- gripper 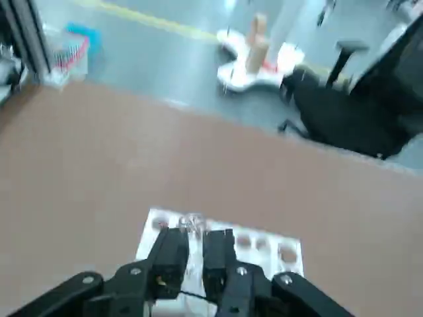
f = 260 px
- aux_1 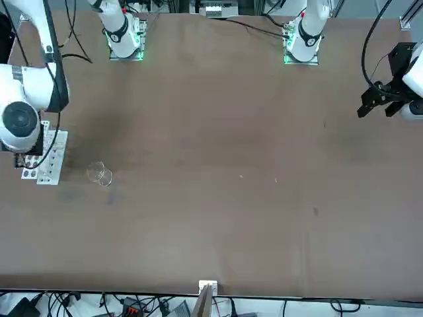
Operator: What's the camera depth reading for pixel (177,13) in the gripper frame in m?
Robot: 2.61 metres
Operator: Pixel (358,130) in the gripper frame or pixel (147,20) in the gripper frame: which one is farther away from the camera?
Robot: Pixel (147,20) in the gripper frame
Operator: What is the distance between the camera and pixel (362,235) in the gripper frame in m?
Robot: 0.53 metres
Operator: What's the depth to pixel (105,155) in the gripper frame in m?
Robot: 0.49 metres
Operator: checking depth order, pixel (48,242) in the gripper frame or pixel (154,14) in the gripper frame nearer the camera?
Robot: Pixel (48,242) in the gripper frame
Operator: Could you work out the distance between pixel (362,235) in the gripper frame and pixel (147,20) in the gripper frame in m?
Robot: 2.55 metres
